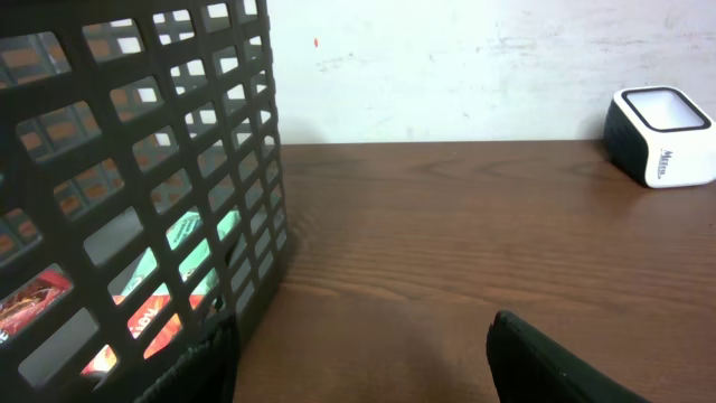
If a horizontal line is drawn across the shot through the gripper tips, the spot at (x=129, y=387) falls below it.
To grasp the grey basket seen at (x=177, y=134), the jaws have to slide left.
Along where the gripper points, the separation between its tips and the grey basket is 10.3 cm.
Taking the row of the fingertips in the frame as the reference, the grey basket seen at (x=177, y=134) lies above it.
